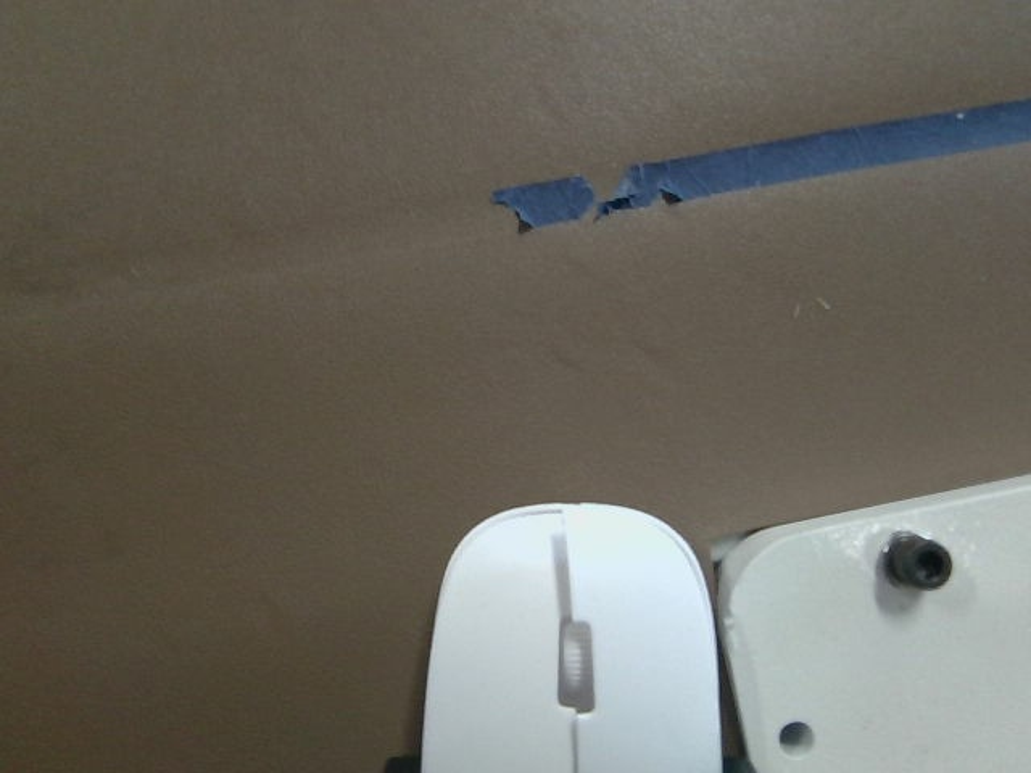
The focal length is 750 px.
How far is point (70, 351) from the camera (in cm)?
16.4
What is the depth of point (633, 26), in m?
0.173
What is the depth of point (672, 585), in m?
0.146
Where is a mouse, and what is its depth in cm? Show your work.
Location: (574, 644)
Edges: (432, 638), (714, 638)
Apparent size = 714 - 432 = 282 px
Real size ≈ 5.4 cm
Distance from the camera = focal length * real size / apparent size = 750 * 5.4 / 282 = 14.4 cm
